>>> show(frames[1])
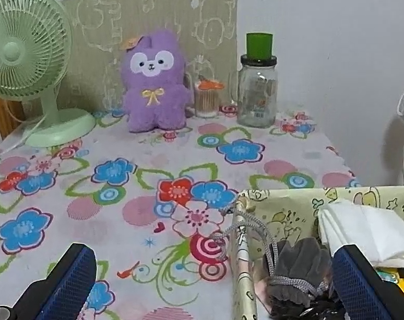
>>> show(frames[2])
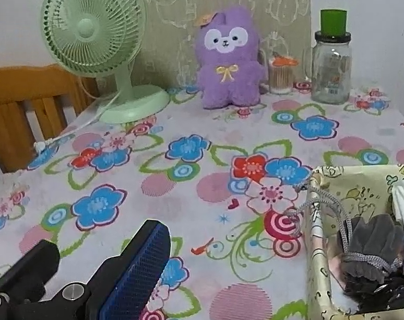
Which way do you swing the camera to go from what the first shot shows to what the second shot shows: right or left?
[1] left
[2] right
1
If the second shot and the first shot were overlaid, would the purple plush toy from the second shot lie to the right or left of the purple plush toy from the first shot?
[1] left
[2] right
2
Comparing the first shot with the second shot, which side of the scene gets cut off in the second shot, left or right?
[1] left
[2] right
2
